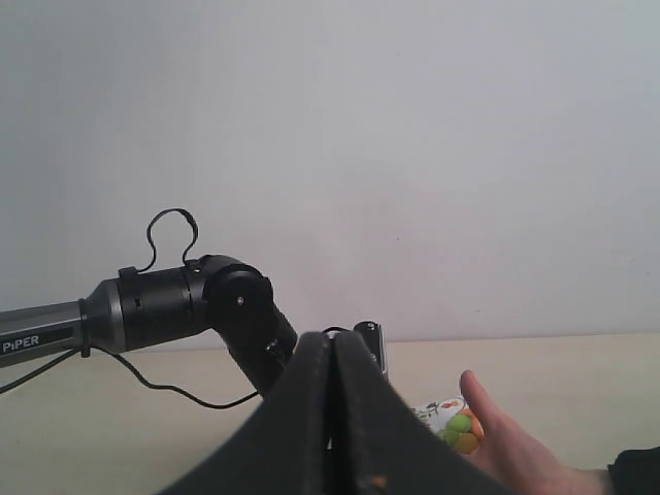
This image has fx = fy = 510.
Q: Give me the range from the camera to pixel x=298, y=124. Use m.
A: 0.696 metres.
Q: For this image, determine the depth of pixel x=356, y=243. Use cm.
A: 74.0 centimetres.
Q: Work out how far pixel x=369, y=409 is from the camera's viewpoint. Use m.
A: 0.083 metres.
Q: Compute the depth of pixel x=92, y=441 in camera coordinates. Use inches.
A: 25.1 inches.
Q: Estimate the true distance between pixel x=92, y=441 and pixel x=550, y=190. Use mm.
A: 657 millimetres.
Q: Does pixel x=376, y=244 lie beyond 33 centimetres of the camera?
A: Yes.
